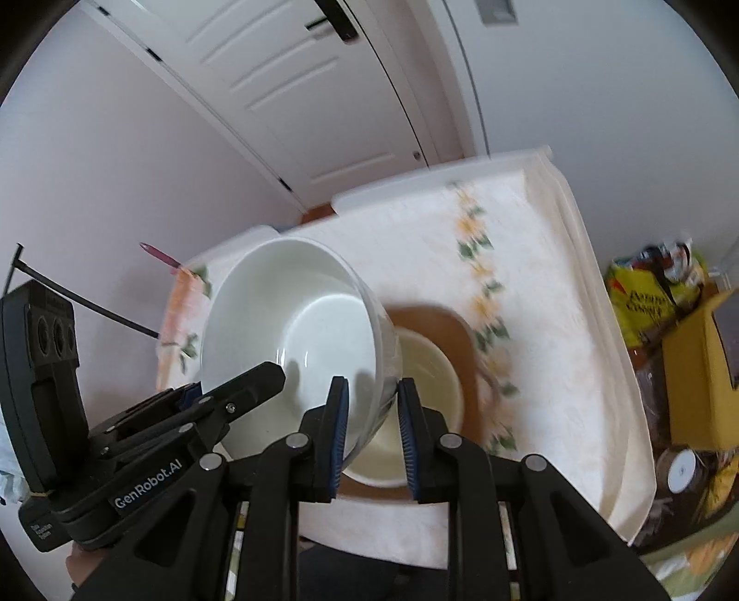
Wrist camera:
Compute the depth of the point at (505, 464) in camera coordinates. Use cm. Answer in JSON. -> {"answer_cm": 6.7}
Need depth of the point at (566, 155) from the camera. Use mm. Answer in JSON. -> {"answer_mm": 331}
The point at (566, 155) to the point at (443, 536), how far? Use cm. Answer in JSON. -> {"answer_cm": 54.4}
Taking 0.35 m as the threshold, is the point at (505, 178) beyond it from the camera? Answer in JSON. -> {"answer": false}
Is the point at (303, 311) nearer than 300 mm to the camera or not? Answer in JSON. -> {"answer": true}
